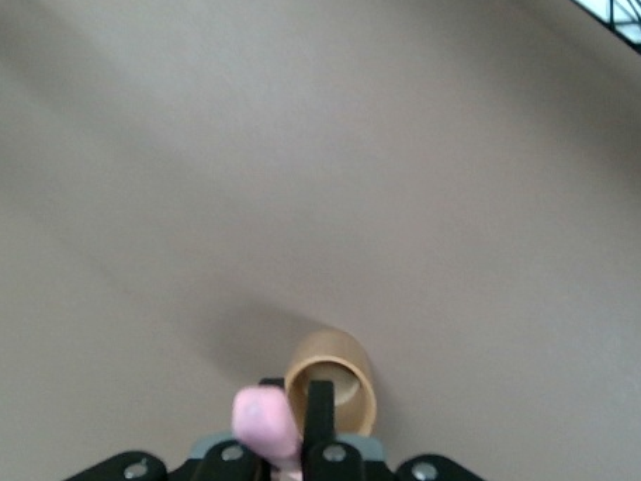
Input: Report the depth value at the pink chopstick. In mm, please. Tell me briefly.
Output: The pink chopstick has a depth from the camera of 120 mm.
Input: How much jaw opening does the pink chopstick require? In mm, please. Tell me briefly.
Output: The real-world width of the pink chopstick is close to 15 mm.
